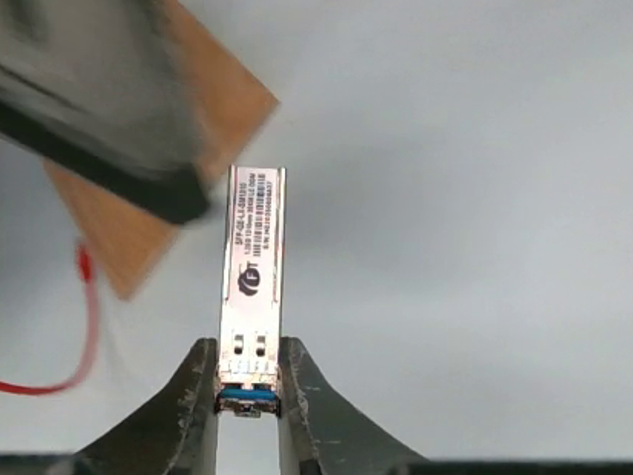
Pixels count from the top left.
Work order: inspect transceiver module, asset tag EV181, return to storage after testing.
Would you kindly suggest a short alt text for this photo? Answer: Gripper holding a labelled metal module
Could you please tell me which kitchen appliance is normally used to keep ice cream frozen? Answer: A freezer
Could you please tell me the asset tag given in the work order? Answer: EV181
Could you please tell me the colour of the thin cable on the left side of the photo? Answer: Red
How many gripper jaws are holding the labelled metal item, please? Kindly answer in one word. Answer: Two
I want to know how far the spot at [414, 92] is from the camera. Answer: I'd say 16 in.
